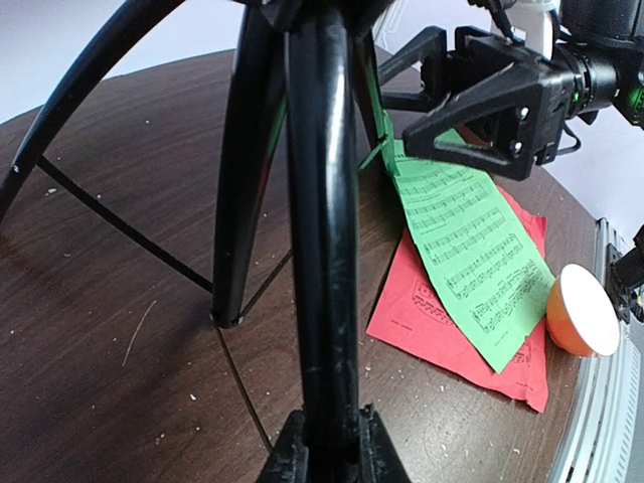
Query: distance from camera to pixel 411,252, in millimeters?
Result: 334 millimeters
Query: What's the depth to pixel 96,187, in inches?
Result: 10.4 inches
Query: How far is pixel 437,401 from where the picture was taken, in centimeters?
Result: 24.9 centimeters
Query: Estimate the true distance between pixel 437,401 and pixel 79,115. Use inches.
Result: 19.1 inches
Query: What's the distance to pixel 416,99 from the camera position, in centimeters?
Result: 21.2 centimeters
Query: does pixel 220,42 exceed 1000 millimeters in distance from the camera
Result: No
